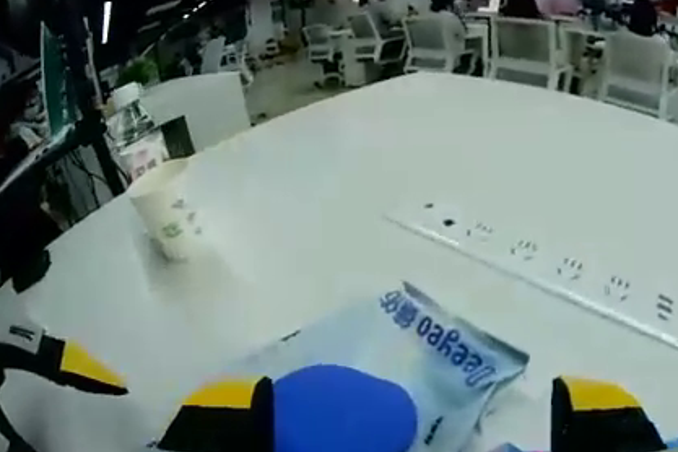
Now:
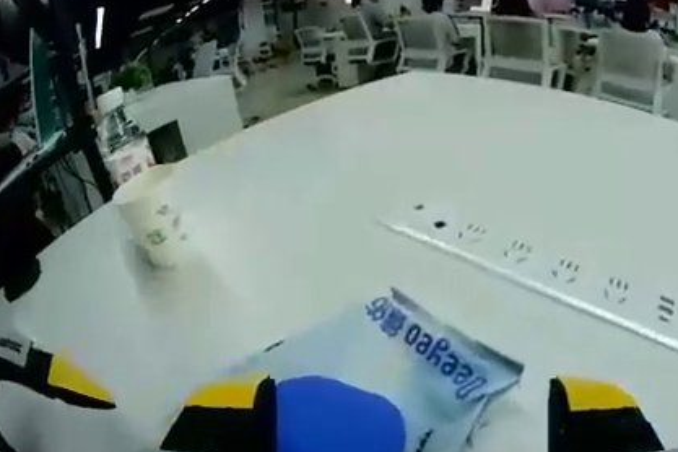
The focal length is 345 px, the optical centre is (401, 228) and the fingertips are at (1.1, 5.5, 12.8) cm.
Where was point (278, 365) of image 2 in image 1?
[294, 354]
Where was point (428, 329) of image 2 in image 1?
[439, 321]
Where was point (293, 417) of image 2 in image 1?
[305, 405]
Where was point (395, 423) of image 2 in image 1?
[408, 409]
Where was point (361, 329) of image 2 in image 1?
[374, 320]
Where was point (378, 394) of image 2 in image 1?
[391, 381]
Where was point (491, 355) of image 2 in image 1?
[499, 345]
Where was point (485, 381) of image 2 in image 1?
[494, 370]
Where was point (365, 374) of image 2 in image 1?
[378, 363]
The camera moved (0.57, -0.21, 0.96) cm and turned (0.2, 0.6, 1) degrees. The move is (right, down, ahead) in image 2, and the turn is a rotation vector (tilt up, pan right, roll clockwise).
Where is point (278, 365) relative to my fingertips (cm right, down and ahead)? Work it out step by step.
In image 1: (294, 354)
Lens distortion: too large to triangulate
Estimated depth ≈ 17.6 cm
Right of the camera ≈ -7.0 cm
Down from the camera ≈ 7.8 cm
Offset = (right, down, depth) - fingertips = (-7.0, 7.8, 17.6) - (1.1, 5.5, 12.8) = (-8.1, 2.3, 4.8) cm
Between the fingers? no
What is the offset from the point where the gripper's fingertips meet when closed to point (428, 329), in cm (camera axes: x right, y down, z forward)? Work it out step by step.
In image 1: (439, 321)
Lens distortion: small
With the camera's turn undone = (439, 321) rotated by (-0.2, -0.6, -1) degrees = (437, 322)
Shift in x = 437 - 428 = 9 px, too small to triangulate
Estimated depth ≈ 18.3 cm
Right of the camera ≈ 1.5 cm
Down from the camera ≈ 5.5 cm
Offset = (right, down, depth) - fingertips = (1.5, 5.5, 18.3) - (1.1, 5.5, 12.8) = (0.4, 0.0, 5.5) cm
Between the fingers? no
